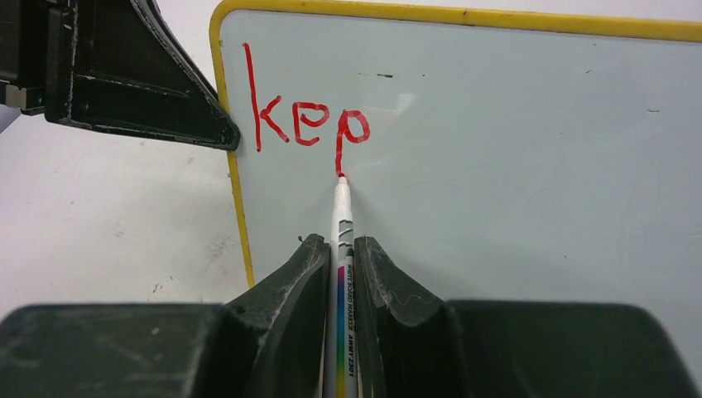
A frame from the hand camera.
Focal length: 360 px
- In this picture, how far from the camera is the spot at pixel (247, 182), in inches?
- Approximately 8.7 inches.
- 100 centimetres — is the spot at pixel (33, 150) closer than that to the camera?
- Yes.
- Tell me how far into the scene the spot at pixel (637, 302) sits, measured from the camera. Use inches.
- Approximately 6.8 inches.
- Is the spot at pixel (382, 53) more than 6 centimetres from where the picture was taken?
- Yes.
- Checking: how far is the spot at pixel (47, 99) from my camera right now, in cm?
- Approximately 15.9 centimetres.
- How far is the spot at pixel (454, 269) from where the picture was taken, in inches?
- Approximately 8.1 inches.
